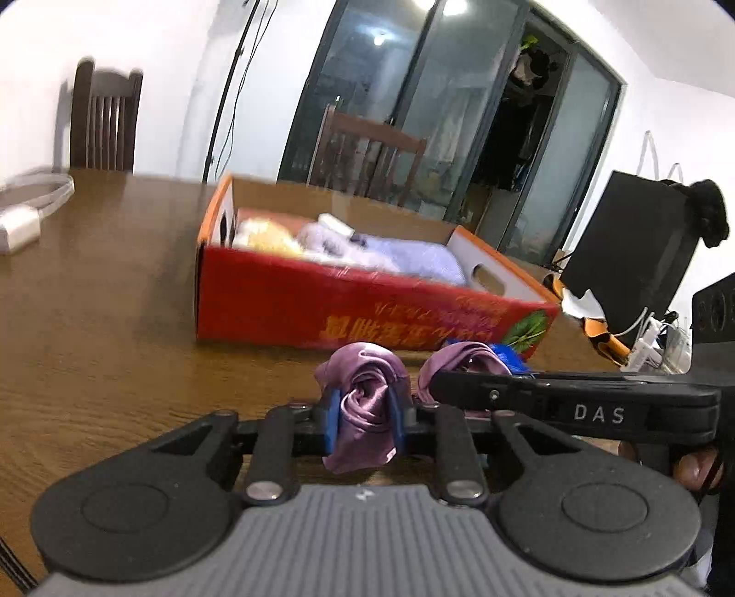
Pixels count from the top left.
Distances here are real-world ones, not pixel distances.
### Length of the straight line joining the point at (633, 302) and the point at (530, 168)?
Around 208.5 cm, point to point.

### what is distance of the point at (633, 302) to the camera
Its depth is about 51.1 cm.

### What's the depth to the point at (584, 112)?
Its depth is about 198.4 cm.

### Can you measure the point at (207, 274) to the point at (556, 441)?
18.8 cm or so.

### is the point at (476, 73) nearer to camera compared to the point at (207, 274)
no

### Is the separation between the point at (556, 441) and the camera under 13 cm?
yes

